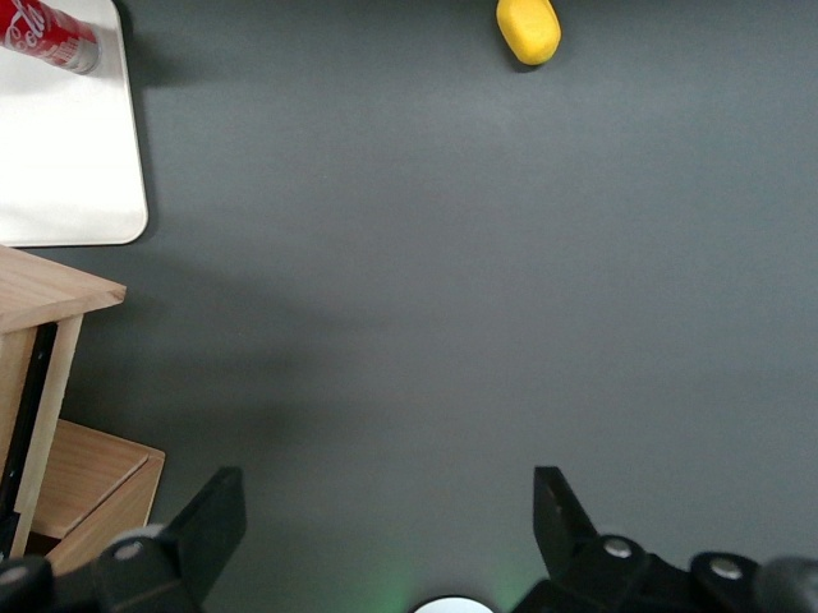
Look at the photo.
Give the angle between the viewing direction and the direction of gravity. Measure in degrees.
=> 12
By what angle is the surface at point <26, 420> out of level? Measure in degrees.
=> 80
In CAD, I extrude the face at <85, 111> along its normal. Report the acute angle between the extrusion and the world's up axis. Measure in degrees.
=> 0
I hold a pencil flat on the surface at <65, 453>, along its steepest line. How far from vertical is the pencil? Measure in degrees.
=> 1
